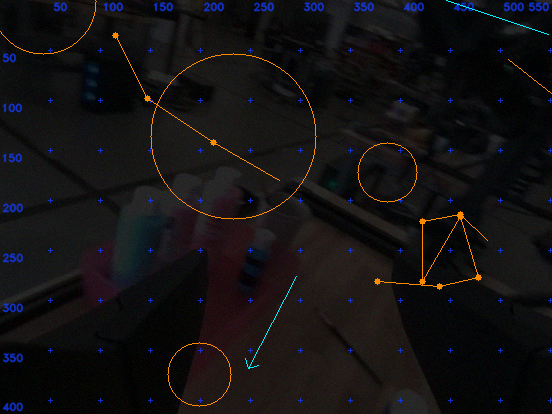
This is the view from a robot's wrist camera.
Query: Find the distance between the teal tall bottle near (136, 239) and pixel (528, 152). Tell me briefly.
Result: Roughly 0.69 m.
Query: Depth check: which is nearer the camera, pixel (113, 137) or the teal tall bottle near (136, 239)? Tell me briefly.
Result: Should be the teal tall bottle near (136, 239).
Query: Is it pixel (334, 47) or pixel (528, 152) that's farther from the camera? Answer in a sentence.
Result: Pixel (334, 47) is more distant.
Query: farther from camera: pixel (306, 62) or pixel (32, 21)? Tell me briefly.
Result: pixel (306, 62)
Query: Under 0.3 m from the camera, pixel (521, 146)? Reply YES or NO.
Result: NO
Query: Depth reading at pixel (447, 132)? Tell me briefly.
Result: Close to 1.65 m.
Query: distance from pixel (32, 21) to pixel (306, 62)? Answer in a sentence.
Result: I'd say 3.41 m.
